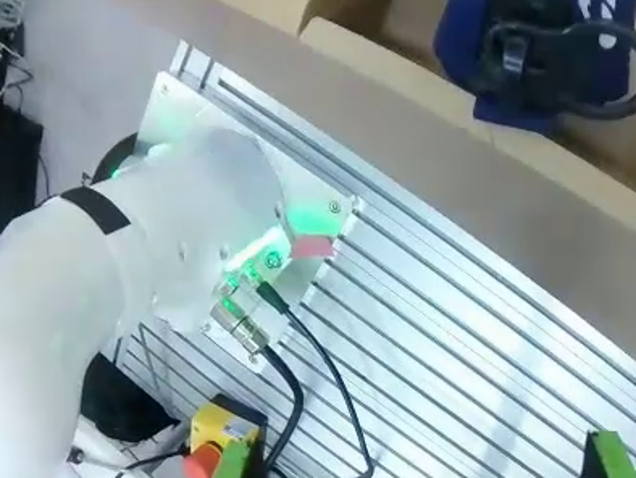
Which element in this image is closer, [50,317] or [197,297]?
[50,317]

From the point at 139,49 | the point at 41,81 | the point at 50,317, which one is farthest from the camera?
the point at 41,81

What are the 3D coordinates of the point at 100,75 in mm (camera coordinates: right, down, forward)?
(-634, -479, 1576)

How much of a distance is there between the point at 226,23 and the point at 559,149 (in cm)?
23.4

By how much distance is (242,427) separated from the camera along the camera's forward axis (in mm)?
635

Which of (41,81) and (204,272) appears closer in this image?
(204,272)

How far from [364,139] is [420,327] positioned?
242 mm

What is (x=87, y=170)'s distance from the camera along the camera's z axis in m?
1.73

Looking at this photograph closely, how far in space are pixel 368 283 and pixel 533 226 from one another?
0.791ft

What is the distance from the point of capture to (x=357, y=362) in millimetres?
569

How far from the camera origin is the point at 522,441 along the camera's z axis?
516mm

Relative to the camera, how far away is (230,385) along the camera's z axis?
657 mm

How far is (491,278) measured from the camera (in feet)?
1.58

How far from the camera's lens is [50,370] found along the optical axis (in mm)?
294

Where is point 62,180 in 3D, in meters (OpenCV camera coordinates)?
(-0.844, -0.206, 1.798)

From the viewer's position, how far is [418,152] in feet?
1.07

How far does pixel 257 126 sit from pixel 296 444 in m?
0.36

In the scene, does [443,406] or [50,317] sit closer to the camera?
[50,317]

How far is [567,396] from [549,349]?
0.05 meters

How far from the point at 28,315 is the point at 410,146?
0.771 ft

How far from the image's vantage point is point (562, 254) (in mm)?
306

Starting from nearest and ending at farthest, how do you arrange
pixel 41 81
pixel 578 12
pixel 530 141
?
pixel 578 12 → pixel 530 141 → pixel 41 81

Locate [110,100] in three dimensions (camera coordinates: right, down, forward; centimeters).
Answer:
(-60.1, -40.2, 158.9)
